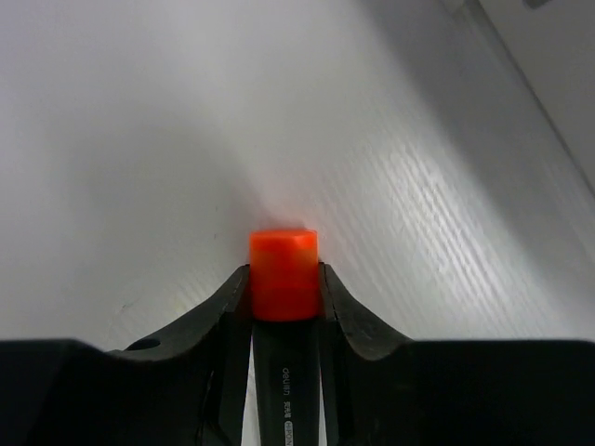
Estimate depth: the surface at (577, 297). [cm] Answer: 16 cm.
Give me the range from the camera to the surface at (575, 302). [cm] Answer: 16 cm.
What depth would a depth sensor at the camera report for the surface at (464, 276), in cm? Answer: 16 cm.
How far back from the lens is the surface at (20, 79), in cm? Answer: 14 cm.
How far back from the lens is the surface at (100, 347), in cm? Answer: 16 cm.
In this image, is the surface at (125, 111) over 30 cm away from the camera? Answer yes or no. Answer: No.
distance from camera to the surface at (568, 225), in cm? Answer: 15 cm.
